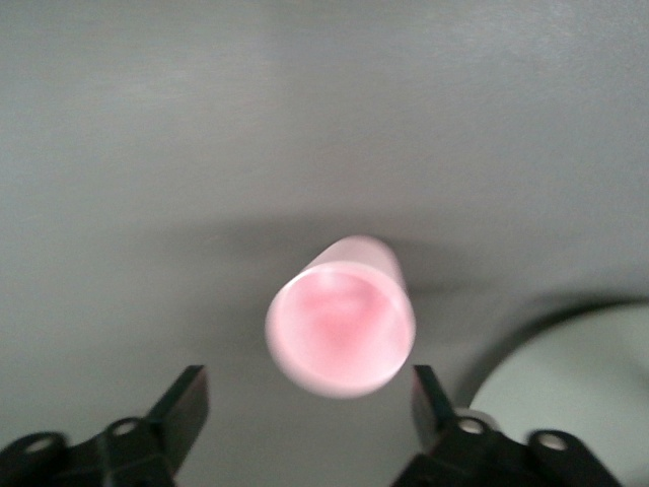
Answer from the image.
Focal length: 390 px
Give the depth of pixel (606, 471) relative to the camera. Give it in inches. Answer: 3.5
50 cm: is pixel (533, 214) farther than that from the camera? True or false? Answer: false
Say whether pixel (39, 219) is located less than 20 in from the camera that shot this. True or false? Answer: true
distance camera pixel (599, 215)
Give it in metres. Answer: 0.245
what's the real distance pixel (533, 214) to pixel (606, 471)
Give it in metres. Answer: 0.191
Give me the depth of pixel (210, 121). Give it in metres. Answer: 0.271
